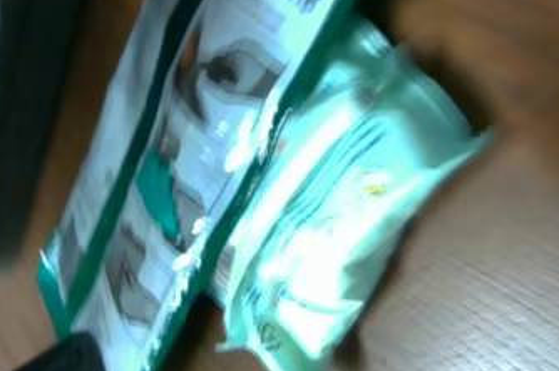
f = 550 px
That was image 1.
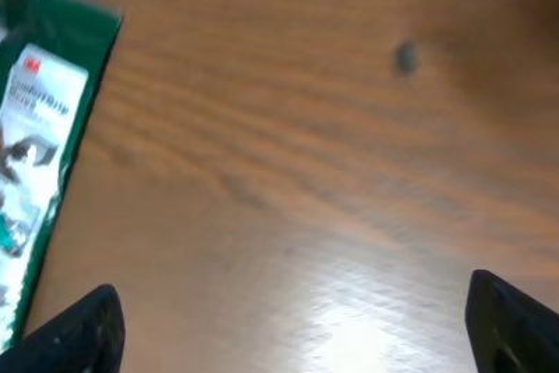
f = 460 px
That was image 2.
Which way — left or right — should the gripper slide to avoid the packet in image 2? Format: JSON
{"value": "right"}
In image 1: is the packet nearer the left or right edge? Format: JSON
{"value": "right"}
